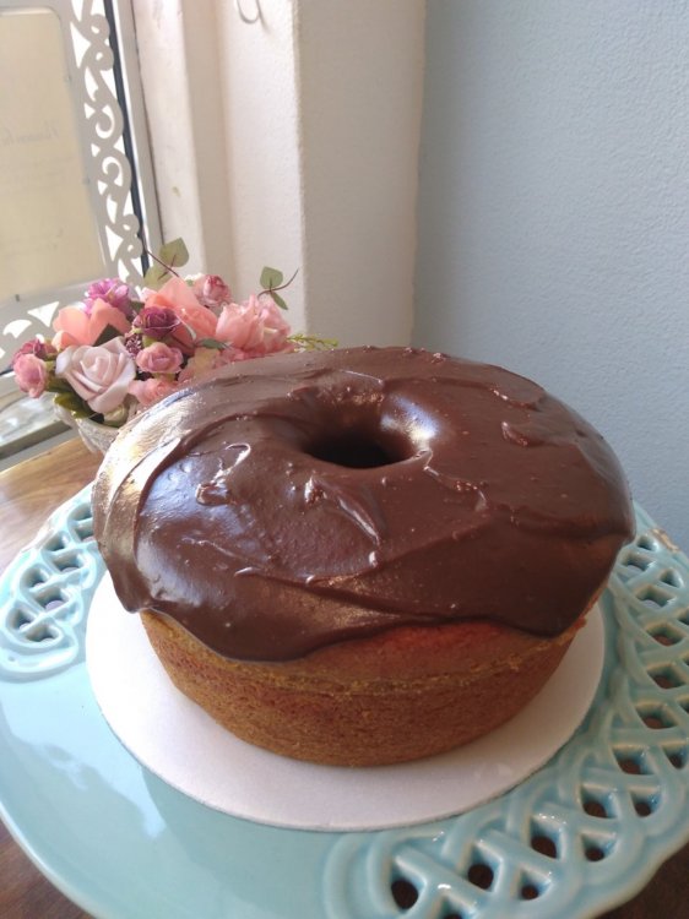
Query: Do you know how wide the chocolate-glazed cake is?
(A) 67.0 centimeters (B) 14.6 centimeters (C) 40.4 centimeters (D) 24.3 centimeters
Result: (D) 24.3 centimeters
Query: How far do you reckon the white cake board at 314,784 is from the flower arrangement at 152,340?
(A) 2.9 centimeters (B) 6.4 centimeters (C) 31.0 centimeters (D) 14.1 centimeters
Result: (C) 31.0 centimeters
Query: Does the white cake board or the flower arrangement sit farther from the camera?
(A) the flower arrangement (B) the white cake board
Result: (A) the flower arrangement
